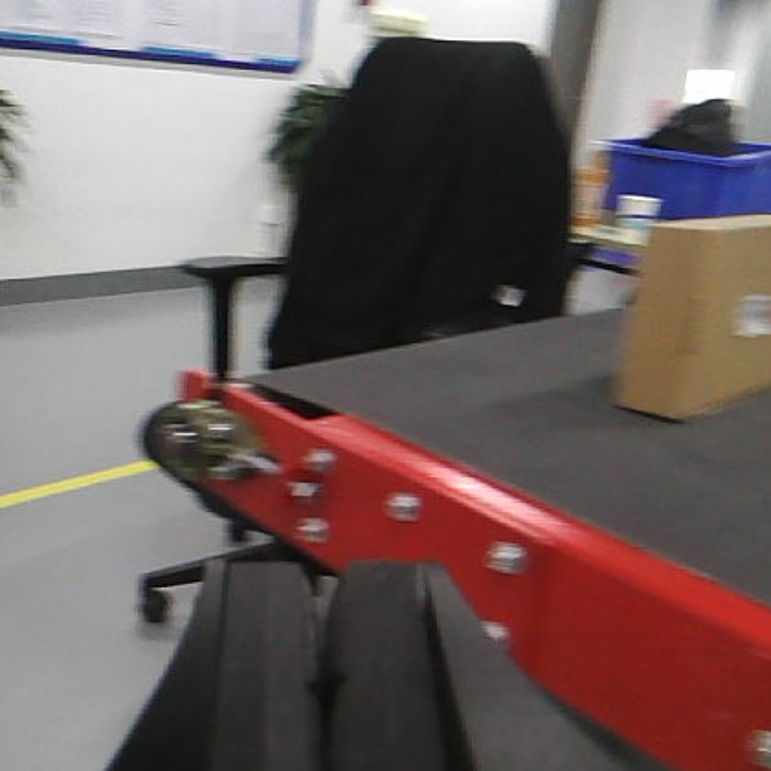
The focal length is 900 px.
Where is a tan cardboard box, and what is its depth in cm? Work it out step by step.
Pixel: (716, 318)
Endpoints: (702, 411), (732, 217)
Size in pixels = sqrt((732 - 702)^2 + (411 - 217)^2) = 196 px
Physical size: about 17.2 cm
Depth = focal length * physical size / size in pixels = 900 * 17.2 / 196 = 79.0 cm
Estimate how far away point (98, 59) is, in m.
3.35
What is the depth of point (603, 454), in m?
0.70
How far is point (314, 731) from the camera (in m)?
0.08
